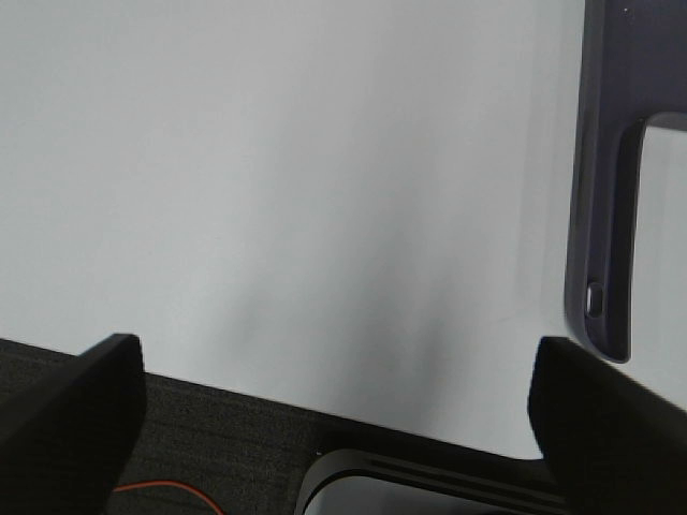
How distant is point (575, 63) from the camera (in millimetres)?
308

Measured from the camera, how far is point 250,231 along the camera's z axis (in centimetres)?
28.6

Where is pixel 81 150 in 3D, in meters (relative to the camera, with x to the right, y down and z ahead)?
(-0.137, -0.044, 0.280)

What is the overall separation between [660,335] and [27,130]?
0.36 meters

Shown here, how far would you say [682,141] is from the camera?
310 mm

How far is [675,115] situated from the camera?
0.31 meters

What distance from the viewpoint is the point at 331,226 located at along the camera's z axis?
0.29 meters

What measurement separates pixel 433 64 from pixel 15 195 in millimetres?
234

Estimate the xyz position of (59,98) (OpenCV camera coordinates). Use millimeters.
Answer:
(-148, -72, 281)

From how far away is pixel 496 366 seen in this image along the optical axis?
29.3cm

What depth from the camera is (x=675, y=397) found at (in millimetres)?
301

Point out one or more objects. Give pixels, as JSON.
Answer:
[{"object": "orange cable", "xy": [169, 483]}]

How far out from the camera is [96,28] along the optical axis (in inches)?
11.21

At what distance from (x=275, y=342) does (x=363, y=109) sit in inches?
5.37

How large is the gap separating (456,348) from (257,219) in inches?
5.12
